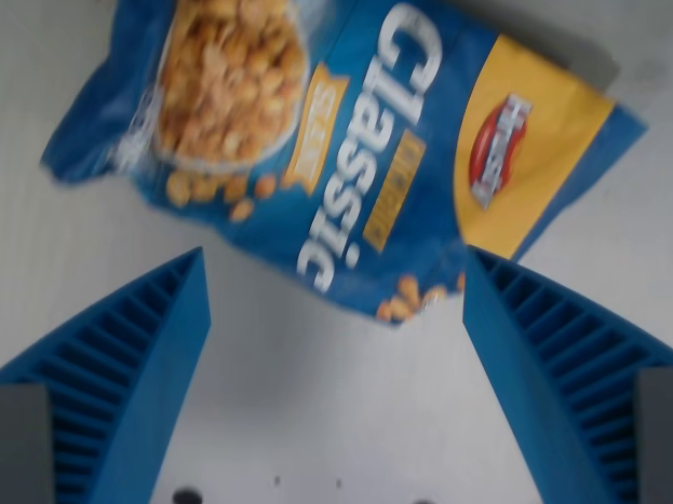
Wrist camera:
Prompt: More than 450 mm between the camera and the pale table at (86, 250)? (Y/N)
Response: N

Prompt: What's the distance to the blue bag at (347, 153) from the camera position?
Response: 294 mm

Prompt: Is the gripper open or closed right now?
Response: The gripper is open.

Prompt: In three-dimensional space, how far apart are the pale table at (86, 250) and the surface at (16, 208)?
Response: 38 mm

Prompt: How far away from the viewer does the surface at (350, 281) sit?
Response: 308 mm

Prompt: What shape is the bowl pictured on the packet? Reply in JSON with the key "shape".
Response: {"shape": "round"}

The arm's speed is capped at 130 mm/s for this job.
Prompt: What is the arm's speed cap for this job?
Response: 130 mm/s

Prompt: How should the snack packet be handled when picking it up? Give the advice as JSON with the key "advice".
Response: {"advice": "Grip it gently so the packet doesn't burst and its contents aren't crushed."}

